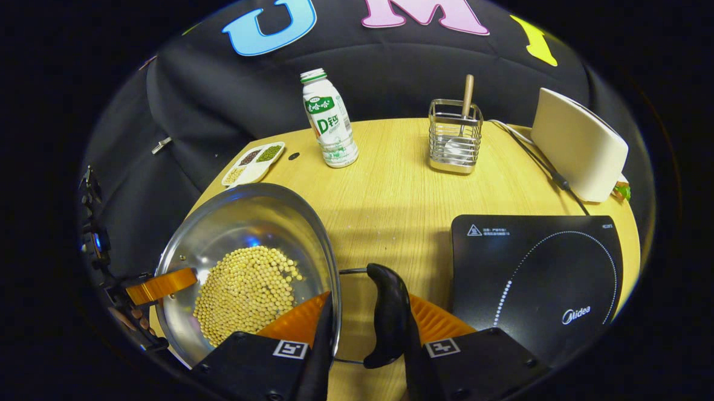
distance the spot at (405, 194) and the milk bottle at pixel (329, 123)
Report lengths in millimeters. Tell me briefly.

Somewhere around 173 mm.

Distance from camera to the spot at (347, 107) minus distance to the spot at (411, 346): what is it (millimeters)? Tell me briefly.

The spot at (347, 107) is 505 mm farther back.

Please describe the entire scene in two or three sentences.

A light wooden table stands in front of a dark fabric backdrop with large colourful letters on it. On the table are a metal bowl containing round yellow beans, a white and green bottle, a small divided tray, a metal utensil holder, a white appliance and a black cooktop. Parts of a black and orange gripper are visible in the foreground.

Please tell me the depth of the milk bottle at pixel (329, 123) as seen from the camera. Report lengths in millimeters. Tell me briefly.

Estimated at 287 mm.

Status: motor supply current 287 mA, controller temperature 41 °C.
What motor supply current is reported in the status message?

The reported motor supply current is 287 mA.

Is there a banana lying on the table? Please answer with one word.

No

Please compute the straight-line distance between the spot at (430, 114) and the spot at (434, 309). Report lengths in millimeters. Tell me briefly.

roughly 257 mm

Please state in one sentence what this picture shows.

The picture shows a wide-angle view of a gripper at a wooden table that holds a metal bowl of yellow beans, a bottle, a utensil holder and a black cooktop.

